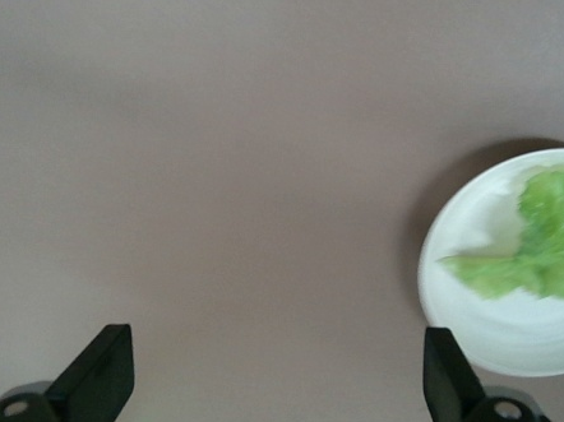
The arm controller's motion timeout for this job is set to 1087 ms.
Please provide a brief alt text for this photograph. A robot gripper's two dark fingers frame a plain surface, with leafy greens on a white plate at the right edge.
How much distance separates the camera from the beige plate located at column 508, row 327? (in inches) 18.9
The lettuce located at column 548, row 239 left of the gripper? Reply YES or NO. NO.
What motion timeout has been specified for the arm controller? The specified motion timeout is 1087 ms.
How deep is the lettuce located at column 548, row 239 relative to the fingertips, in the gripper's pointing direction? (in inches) 10.9
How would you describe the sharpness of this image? The image is rather soft and slightly blurred, with little fine detail visible.
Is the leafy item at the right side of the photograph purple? No, the leafy item is light green rather than purple.
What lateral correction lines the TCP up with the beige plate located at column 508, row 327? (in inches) 8.0 to the right
